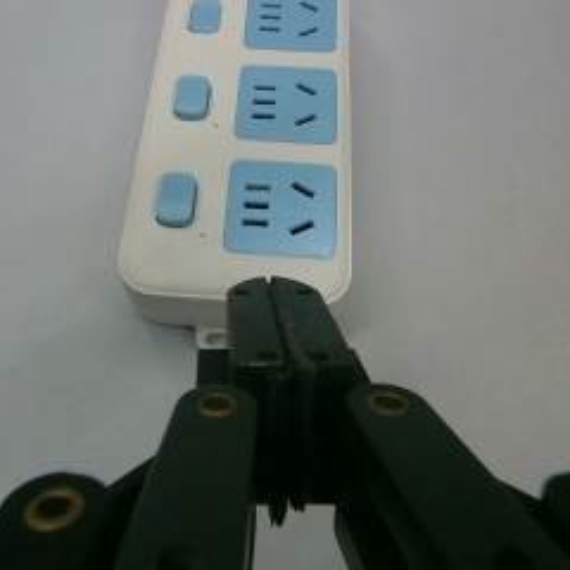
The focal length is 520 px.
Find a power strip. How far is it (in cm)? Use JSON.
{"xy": [241, 191], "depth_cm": 16.5}
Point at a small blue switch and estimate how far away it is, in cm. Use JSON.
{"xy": [176, 186], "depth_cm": 16.5}
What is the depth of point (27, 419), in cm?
16.7
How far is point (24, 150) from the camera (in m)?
0.210
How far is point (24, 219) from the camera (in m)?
0.197
